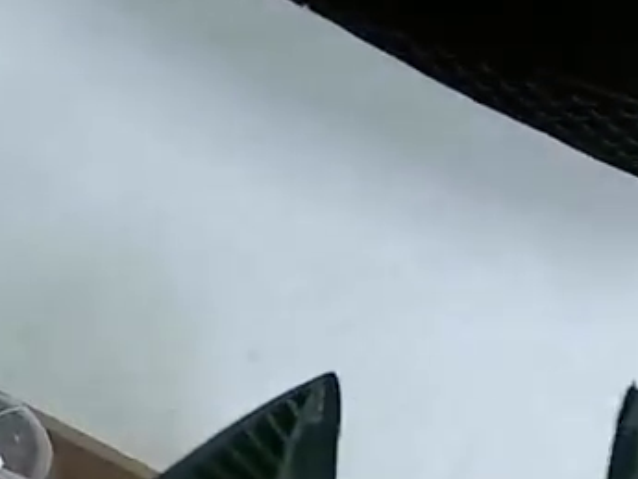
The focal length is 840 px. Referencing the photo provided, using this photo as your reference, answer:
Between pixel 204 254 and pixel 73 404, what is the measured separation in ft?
0.263

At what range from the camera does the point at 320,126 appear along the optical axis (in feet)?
1.308

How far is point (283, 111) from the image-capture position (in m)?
0.400

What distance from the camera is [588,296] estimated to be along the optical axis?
369mm

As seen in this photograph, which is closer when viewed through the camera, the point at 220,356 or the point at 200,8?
the point at 220,356

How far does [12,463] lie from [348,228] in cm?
18.6

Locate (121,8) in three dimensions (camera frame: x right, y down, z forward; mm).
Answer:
(-95, -112, 419)

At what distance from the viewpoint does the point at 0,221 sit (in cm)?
35.1

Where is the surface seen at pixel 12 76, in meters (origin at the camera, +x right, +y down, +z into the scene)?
(-0.136, -0.072, 0.389)

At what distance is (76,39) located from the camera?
0.405 metres

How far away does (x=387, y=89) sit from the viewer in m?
0.416

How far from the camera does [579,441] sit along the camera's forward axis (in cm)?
33.3

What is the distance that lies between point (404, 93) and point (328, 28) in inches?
2.10

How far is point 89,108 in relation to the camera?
0.386 meters

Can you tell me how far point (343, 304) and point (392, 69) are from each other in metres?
0.136

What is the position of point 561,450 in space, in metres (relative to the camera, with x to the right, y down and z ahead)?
(0.098, 0.085, 0.330)

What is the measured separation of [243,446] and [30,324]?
0.235m

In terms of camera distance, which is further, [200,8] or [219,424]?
[200,8]

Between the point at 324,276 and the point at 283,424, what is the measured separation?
0.234 metres

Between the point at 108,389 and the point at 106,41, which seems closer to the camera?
the point at 108,389

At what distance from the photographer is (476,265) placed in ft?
1.213
